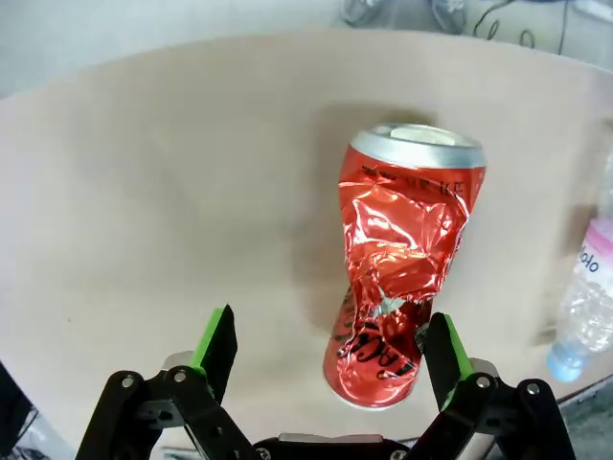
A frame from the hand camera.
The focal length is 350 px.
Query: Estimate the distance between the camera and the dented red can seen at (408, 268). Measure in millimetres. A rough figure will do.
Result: around 115 millimetres
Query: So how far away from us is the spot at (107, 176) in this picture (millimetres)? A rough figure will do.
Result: around 147 millimetres
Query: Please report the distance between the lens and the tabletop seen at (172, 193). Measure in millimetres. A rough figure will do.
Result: around 153 millimetres
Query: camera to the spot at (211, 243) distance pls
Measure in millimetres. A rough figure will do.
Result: around 165 millimetres
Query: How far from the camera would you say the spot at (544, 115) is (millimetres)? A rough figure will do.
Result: around 138 millimetres
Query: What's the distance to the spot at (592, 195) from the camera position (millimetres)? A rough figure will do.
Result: around 158 millimetres
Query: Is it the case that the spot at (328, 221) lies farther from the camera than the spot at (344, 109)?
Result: yes
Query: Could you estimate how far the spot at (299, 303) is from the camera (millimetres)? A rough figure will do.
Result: around 183 millimetres
